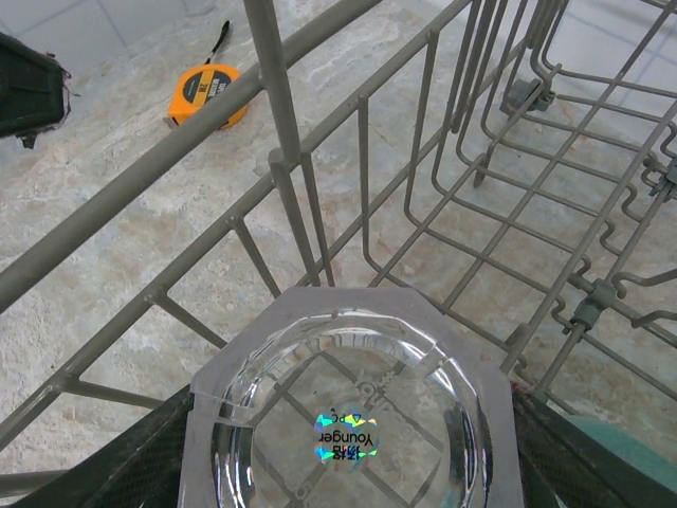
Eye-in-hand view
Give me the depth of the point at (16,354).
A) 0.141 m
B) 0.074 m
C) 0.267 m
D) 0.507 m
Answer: C)
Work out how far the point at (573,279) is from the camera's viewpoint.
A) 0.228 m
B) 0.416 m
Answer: A)
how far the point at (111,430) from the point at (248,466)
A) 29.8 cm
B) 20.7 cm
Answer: B)
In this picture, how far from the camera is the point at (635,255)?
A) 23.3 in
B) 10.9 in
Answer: B)
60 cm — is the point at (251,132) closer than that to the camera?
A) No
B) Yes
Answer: B)
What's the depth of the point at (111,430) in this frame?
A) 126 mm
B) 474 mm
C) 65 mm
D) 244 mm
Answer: D)
